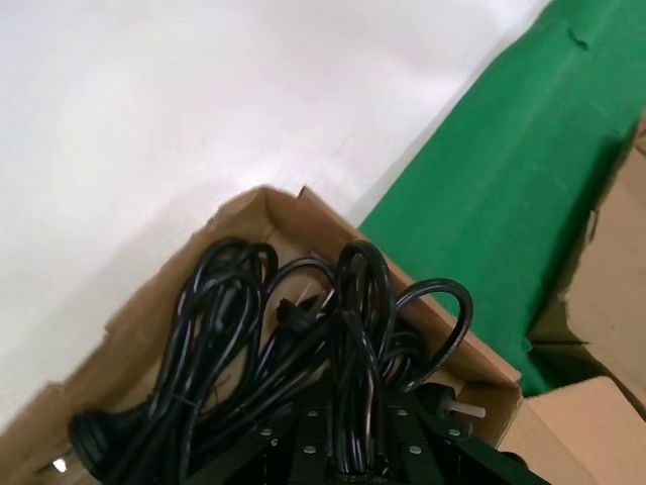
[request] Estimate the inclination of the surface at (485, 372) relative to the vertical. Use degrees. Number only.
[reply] 8
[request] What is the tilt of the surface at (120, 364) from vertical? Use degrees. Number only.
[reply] 28
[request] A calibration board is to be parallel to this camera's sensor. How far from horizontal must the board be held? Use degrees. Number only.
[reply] 19
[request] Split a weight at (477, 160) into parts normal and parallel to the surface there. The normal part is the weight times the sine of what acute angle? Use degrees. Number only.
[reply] 86
